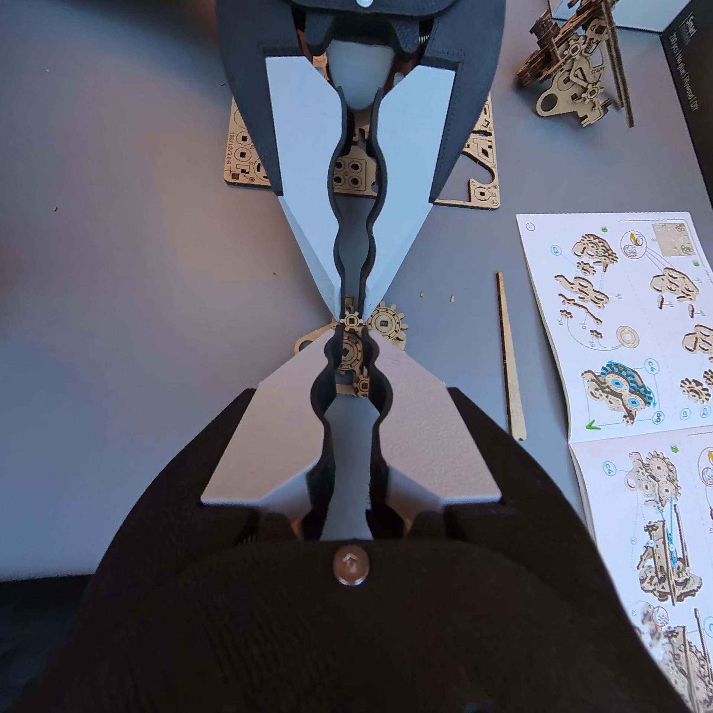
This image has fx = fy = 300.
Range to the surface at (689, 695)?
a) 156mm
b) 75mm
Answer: a
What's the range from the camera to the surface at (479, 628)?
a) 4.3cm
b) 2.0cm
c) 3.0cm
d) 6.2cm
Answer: a
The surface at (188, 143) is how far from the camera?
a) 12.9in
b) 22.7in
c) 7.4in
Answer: c
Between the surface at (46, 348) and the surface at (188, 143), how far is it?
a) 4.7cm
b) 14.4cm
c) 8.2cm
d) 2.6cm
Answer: b
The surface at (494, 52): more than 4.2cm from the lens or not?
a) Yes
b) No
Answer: a
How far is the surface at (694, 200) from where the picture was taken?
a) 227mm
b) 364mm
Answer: a
